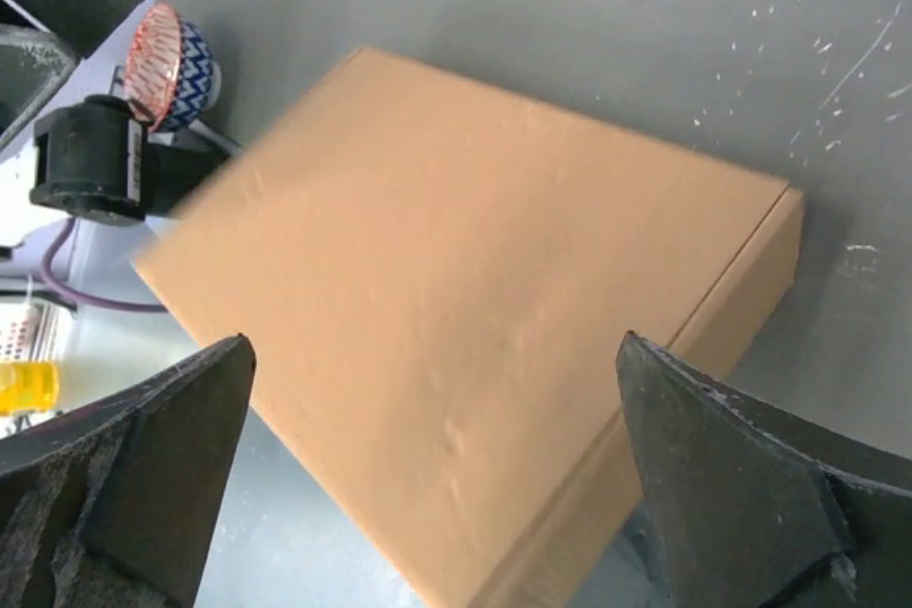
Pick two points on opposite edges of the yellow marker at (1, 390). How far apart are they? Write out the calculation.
Actual span ≈ 6.7 cm
Edge pixels: (0, 362), (3, 414)
Span in the image = √((3 − 0)² + (414 − 362)²) = 52 px
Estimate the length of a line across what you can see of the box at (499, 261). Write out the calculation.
Actual span ≈ 17.5 cm
Edge pixels: (314, 475), (616, 128)
Span in the image = √((616 − 314)² + (475 − 128)²) = 460 px
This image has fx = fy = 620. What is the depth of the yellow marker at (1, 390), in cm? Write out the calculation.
Distance from the camera = focal length × actual span / span in the image = 620 × 6.7 / 52 = 79.9 cm
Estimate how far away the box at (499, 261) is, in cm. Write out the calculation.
Distance from the camera = focal length × actual span / span in the image = 620 × 17.5 / 460 = 23.6 cm
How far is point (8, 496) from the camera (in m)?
0.07
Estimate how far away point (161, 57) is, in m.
0.56
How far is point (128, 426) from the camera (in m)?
0.09
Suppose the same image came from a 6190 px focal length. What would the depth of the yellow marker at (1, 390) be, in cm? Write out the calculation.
Distance from the camera = focal length × actual span / span in the image = 6190 × 6.7 / 52 = 797.6 cm
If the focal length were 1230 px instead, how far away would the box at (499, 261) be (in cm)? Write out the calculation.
Distance from the camera = focal length × actual span / span in the image = 1230 × 17.5 / 460 = 46.8 cm
